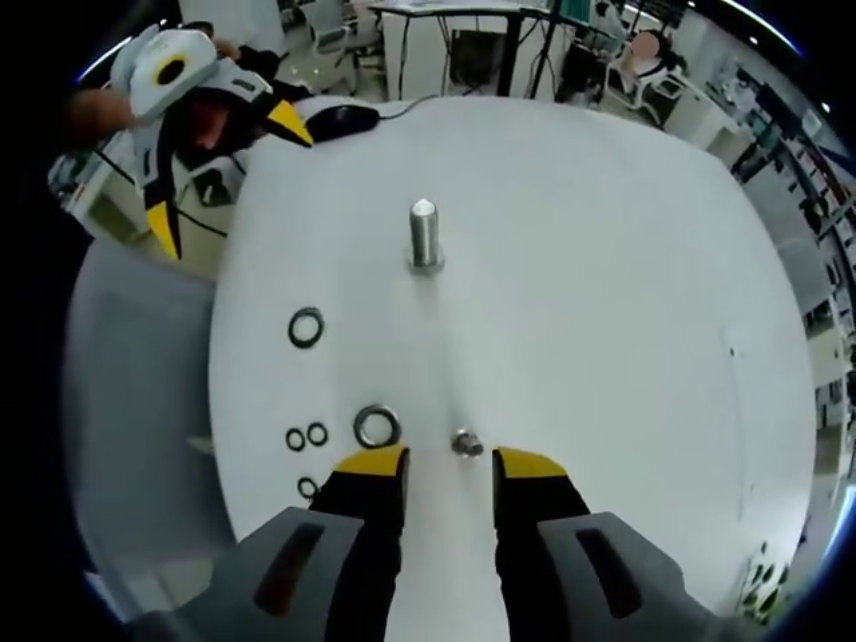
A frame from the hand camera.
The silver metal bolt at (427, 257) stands 7 centimeters high.
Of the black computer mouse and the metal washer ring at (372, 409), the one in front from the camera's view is the metal washer ring.
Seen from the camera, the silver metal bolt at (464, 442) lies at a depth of 18 centimeters.
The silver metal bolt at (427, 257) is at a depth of 22 centimeters.
